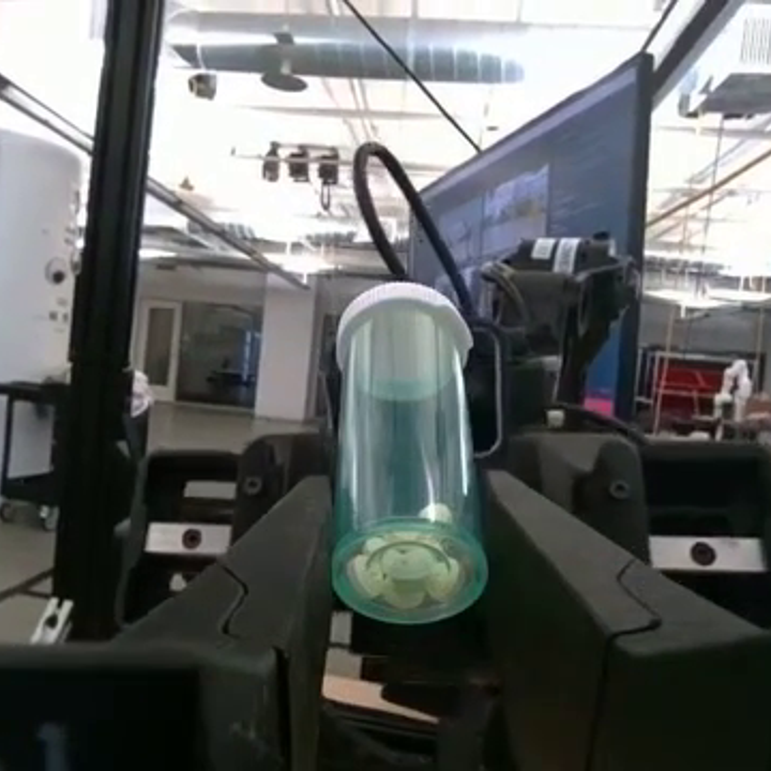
Would a 3.5 cm slot accommodate the bottle widthwise?
[A] No [B] Yes
Answer: B
Tell me how far into the scene the bottle sits, measured from the camera.
[A] 6.3 cm [B] 4.1 cm [C] 9.5 cm
Answer: C
